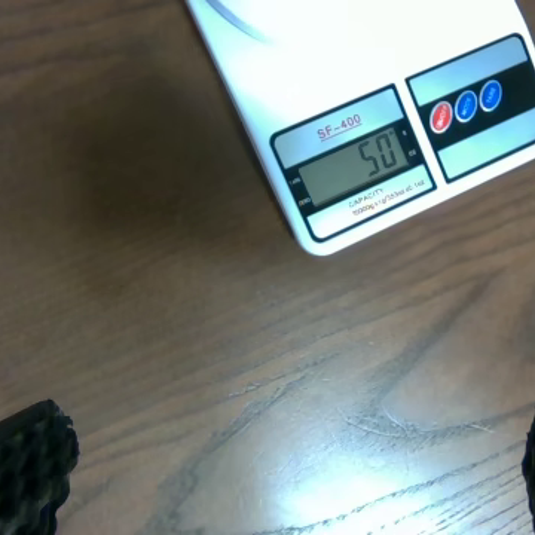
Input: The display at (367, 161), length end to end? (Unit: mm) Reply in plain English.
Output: Around 50 mm, longest side.
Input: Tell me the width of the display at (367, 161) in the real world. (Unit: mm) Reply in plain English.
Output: Looks like 19 mm.
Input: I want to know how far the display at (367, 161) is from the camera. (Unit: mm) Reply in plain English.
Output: Close to 231 mm.
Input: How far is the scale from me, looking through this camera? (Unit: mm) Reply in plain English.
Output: Estimated at 232 mm.
